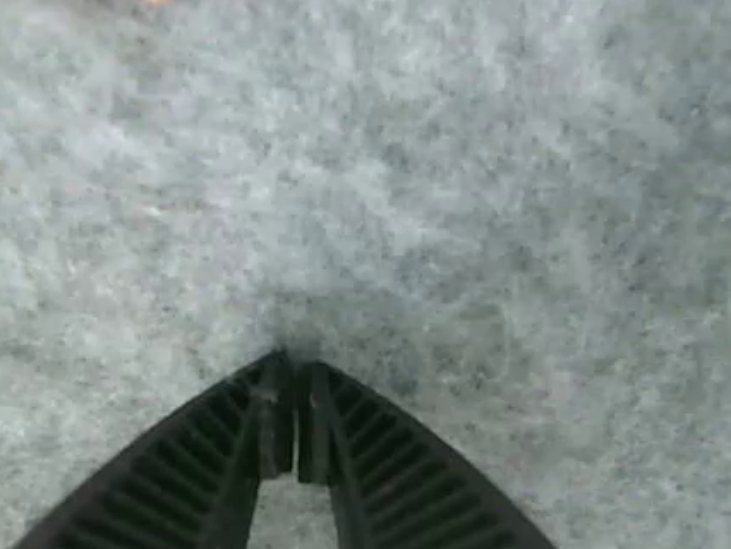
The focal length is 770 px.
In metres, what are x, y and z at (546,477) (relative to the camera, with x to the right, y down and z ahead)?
(0.030, 0.033, 0.128)

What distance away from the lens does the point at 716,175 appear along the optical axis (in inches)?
4.51

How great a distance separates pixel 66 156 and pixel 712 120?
92 mm

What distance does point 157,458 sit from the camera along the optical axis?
97mm

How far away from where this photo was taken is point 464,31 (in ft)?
0.347

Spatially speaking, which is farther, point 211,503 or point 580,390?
point 580,390

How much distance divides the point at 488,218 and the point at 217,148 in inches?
1.59

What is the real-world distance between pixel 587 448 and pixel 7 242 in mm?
94

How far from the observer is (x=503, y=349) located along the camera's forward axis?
0.394ft

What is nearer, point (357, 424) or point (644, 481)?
point (357, 424)

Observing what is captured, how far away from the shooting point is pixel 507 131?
0.110 metres

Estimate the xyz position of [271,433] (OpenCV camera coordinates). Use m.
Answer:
(-0.012, 0.021, 0.103)

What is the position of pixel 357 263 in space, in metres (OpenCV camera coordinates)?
(-0.001, -0.002, 0.114)

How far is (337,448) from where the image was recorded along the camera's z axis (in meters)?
0.101

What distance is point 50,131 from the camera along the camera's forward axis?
10.5cm

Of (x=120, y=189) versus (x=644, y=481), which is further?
(x=644, y=481)

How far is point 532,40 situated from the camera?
0.107 meters

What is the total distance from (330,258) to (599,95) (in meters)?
0.045

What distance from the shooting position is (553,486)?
12.9 centimetres

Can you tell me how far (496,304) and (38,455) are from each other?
74mm
